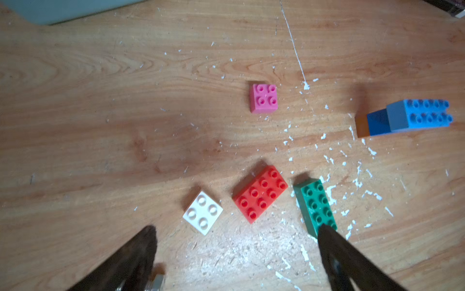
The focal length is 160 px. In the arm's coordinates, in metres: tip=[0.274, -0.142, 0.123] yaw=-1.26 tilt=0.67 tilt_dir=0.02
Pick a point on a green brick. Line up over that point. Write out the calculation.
Green brick: pixel (310, 194)
Where the gripper would land: (216, 203)
Gap right in the picture ≈ 0.118 m
Gap up in the picture ≈ 0.006 m
Picture right, in the arm's axes = (cos(yaw), sin(yaw)) = (cos(-1.26), sin(-1.26)) = (0.306, -0.952)
Picture up, in the arm's axes = (-sin(yaw), cos(yaw)) = (0.952, 0.306)
Move = gap right * picture right + gap up * picture up = 0.118 * (0.306, -0.952) + 0.006 * (0.952, 0.306) = (0.042, -0.110) m
Target = tip + move = (0.274, -0.142) + (0.042, -0.110) = (0.316, -0.252) m
Length of the move = sqrt(0.042^2 + (-0.110)^2) = 0.118 m
Lined up before the move (within 0.02 m)? 0.118 >= 0.02, so no
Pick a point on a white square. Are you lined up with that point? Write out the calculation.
White square: pixel (202, 213)
Where the gripper would land: (216, 203)
Gap right in the picture ≈ -0.016 m
Gap up in the picture ≈ -0.010 m
Picture right, in the arm's axes = (cos(yaw), sin(yaw)) = (cos(-1.26), sin(-1.26)) = (0.306, -0.952)
Picture up, in the arm's axes = (-sin(yaw), cos(yaw)) = (0.952, 0.306)
Move = gap right * picture right + gap up * picture up = -0.016 * (0.306, -0.952) + (-0.010) * (0.952, 0.306) = (-0.014, 0.012) m
Target = tip + move = (0.274, -0.142) + (-0.014, 0.012) = (0.260, -0.130) m
Length of the move = sqrt((-0.014)^2 + 0.012^2) = 0.018 m
Lined up (within 0.02 m)? 0.018 < 0.02, so yes
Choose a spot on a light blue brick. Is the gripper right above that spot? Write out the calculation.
Light blue brick: pixel (412, 114)
Where the gripper would land: (216, 203)
Gap right in the picture ≈ 0.214 m
Gap up in the picture ≈ 0.092 m
Picture right, in the arm's axes = (cos(yaw), sin(yaw)) = (cos(-1.26), sin(-1.26)) = (0.306, -0.952)
Picture up, in the arm's axes = (-sin(yaw), cos(yaw)) = (0.952, 0.306)
Move = gap right * picture right + gap up * picture up = 0.214 * (0.306, -0.952) + 0.092 * (0.952, 0.306) = (0.153, -0.176) m
Target = tip + move = (0.274, -0.142) + (0.153, -0.176) = (0.427, -0.318) m
Length of the move = sqrt(0.153^2 + (-0.176)^2) = 0.233 m
Lined up (within 0.02 m)? 0.233 >= 0.02, so no
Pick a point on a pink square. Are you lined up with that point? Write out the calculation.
Pink square: pixel (264, 95)
Where the gripper would land: (216, 203)
Gap right in the picture ≈ 0.060 m
Gap up in the picture ≈ 0.125 m
Picture right, in the arm's axes = (cos(yaw), sin(yaw)) = (cos(-1.26), sin(-1.26)) = (0.306, -0.952)
Picture up, in the arm's axes = (-sin(yaw), cos(yaw)) = (0.952, 0.306)
Move = gap right * picture right + gap up * picture up = 0.060 * (0.306, -0.952) + 0.125 * (0.952, 0.306) = (0.137, -0.019) m
Target = tip + move = (0.274, -0.142) + (0.137, -0.019) = (0.411, -0.161) m
Length of the move = sqrt(0.137^2 + (-0.019)^2) = 0.138 m
Lined up (within 0.02 m)? 0.138 >= 0.02, so no
